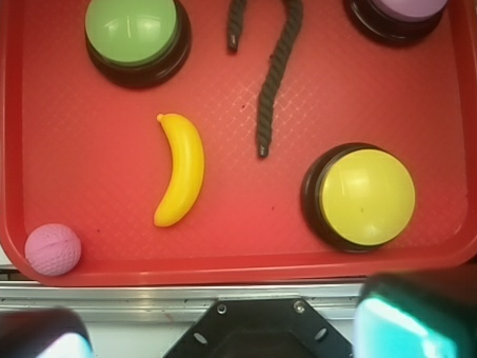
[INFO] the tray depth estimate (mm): 275
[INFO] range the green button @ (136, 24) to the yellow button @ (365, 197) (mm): 210
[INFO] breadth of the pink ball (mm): 40
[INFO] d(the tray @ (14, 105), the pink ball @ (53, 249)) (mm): 125
